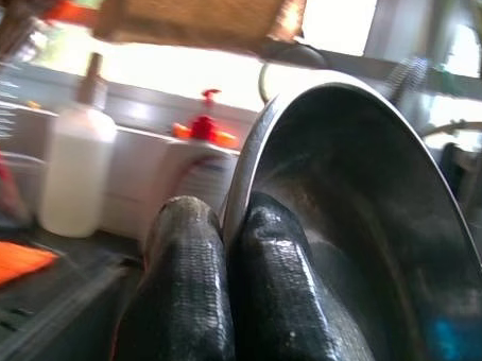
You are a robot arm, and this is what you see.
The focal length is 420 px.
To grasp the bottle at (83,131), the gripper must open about 7 cm.
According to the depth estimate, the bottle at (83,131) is 46 cm from the camera.
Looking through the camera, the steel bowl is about 18 cm away.
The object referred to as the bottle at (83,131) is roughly 21 cm long.
